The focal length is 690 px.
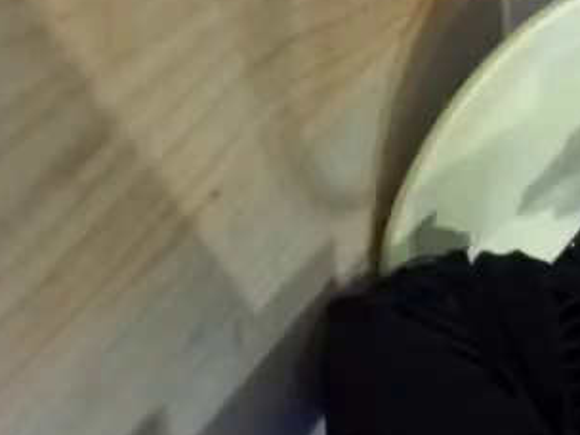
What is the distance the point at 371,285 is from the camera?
167mm

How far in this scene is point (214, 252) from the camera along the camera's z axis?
0.11 metres

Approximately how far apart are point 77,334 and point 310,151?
6.0 cm

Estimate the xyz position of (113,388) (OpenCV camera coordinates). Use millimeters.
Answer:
(-25, 24, 98)

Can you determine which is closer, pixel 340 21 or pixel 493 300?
pixel 340 21

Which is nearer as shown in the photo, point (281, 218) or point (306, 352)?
point (281, 218)

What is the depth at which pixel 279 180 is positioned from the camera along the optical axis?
0.409 feet

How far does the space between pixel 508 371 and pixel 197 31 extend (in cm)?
9.6

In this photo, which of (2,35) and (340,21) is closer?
(2,35)

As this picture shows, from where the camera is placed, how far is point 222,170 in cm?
10.8

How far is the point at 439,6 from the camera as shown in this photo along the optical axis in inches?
6.92

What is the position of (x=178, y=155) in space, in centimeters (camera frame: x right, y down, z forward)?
(-1.5, -0.9, 9.7)

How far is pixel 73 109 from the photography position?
3.08 inches

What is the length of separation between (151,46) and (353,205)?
0.267 feet

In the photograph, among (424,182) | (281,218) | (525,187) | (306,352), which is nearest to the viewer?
(281,218)

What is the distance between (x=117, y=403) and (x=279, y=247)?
44mm

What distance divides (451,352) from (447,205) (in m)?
0.05

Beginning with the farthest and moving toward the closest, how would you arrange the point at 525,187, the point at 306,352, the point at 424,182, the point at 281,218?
1. the point at 525,187
2. the point at 424,182
3. the point at 306,352
4. the point at 281,218

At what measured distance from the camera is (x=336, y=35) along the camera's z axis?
13.0cm

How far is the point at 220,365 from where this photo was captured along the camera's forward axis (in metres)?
0.12

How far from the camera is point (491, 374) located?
0.14 metres

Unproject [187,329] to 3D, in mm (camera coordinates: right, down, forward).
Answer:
(-16, 18, 111)

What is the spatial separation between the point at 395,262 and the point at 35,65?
0.12 metres
